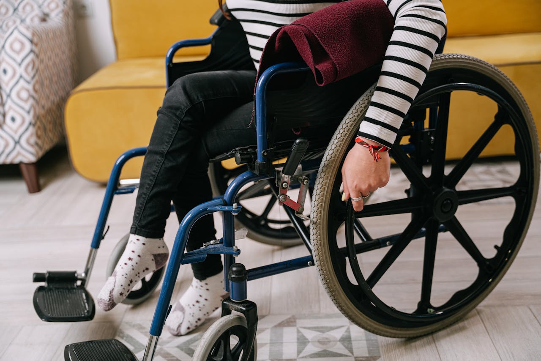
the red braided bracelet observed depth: 1.73 m
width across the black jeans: 0.44 m
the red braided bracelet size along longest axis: 0.07 m
